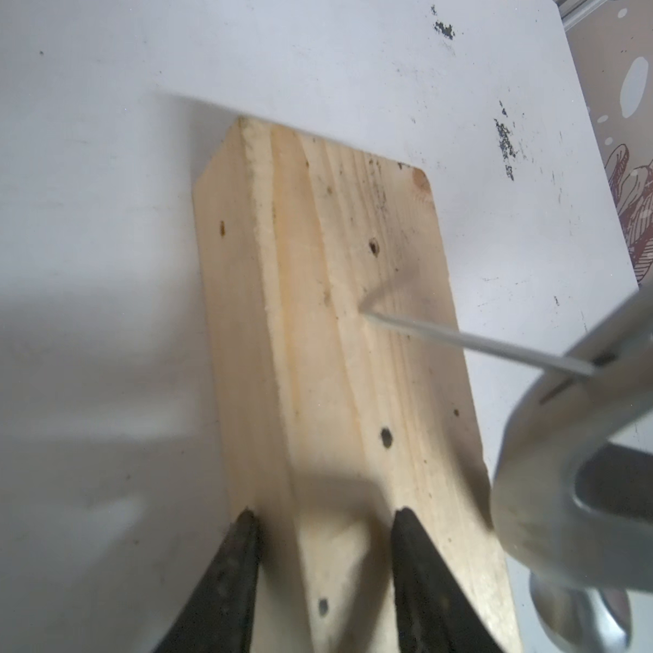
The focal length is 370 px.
how far the wooden block from gripper fingers
Answer in a sentence.
From the end effector fingertips to the wooden block it is 1.0 inches.
